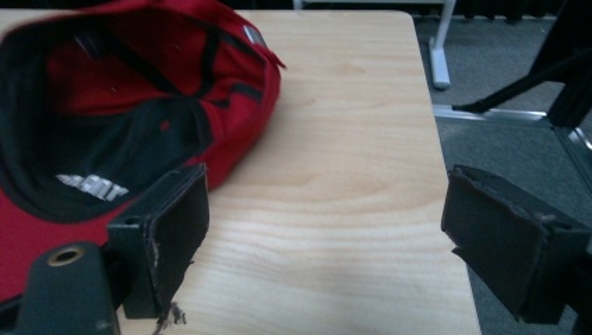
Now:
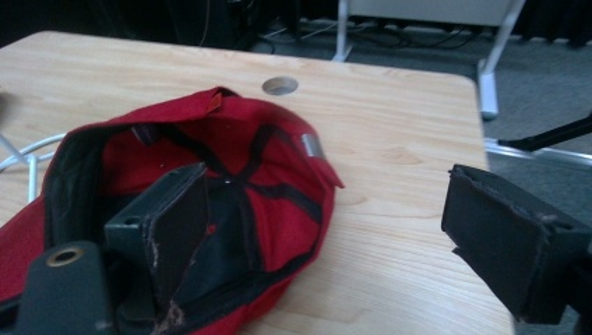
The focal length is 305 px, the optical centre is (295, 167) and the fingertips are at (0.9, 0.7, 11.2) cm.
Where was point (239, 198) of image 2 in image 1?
[193, 106]
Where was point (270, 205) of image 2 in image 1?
[224, 113]
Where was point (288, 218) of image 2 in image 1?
[237, 108]
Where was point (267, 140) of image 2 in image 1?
[215, 52]
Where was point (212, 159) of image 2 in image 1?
[165, 84]
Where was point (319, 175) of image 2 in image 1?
[260, 53]
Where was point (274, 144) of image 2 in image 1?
[222, 53]
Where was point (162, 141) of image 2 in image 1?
[111, 59]
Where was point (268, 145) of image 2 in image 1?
[217, 57]
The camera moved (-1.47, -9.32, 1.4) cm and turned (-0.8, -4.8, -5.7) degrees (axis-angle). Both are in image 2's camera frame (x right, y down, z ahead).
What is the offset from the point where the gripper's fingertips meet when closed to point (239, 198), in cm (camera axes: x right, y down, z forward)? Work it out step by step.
Match in image 1: (193, 106)
Lens distortion: small
Without the rotation = (193, 106) rotated by (0.8, 4.8, 5.7) degrees = (227, 95)
Shift in y = 95 - 198 = -103 px
Pixels from centre = 95 - 167 = -72 px
Depth = (focal length * move down - pixels from centre * move ahead) / shift = (305 * (-9.32) - (-72) * 1.4) / (-103) = (-2842.6 - (-100.8)) / (-103) = -2741.8 / (-103) = 26.6 cm
Right of the camera = (x - centre x) * depth / focal length = (239 - 295) * 26.6 / 305 = -4.9 cm
Down from the camera = (y - centre y) * depth / focal length = (198 - 167) * 26.6 / 305 = 2.7 cm
From the fingertips = (right, down, depth) - fingertips = (-4.9, 2.7, 26.6) - (0.9, 0.7, 11.2) = (-5.8, 2.0, 15.4) cm
If I closed now, would that point be between the fingertips? no
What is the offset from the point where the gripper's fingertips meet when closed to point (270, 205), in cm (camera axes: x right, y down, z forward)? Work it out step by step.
Match in image 1: (224, 113)
Lens distortion: small
Without the rotation = (224, 113) rotated by (0.8, 4.8, 5.7) degrees = (256, 104)
Shift in y = 104 - 205 = -101 px
Pixels from centre = 104 - 167 = -63 px
Depth = (focal length * move down - pixels from centre * move ahead) / shift = (305 * (-9.32) - (-63) * 1.4) / (-101) = (-2842.6 - (-88.2)) / (-101) = -2754.4 / (-101) = 27.3 cm
Right of the camera = (x - centre x) * depth / focal length = (270 - 295) * 27.3 / 305 = -2.2 cm
Down from the camera = (y - centre y) * depth / focal length = (205 - 167) * 27.3 / 305 = 3.4 cm
From the fingertips = (right, down, depth) - fingertips = (-2.2, 3.4, 27.3) - (0.9, 0.7, 11.2) = (-3.1, 2.7, 16.1) cm
If I closed now, would that point be between the fingertips? no
